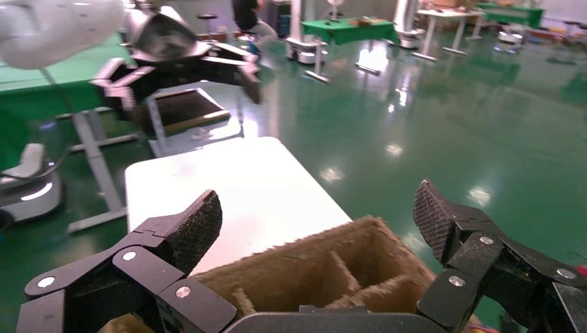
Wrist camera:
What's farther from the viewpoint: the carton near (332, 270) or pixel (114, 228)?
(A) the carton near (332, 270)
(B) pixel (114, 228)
(B)
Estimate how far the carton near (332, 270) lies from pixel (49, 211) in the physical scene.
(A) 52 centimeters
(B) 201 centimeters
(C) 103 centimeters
(B)
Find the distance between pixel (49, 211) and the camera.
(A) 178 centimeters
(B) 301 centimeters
(A)
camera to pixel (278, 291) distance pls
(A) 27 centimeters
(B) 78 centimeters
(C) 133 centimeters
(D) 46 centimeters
(D)
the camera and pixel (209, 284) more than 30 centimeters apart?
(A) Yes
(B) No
(A)
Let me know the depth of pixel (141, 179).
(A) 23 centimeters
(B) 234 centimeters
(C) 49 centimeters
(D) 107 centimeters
(D)
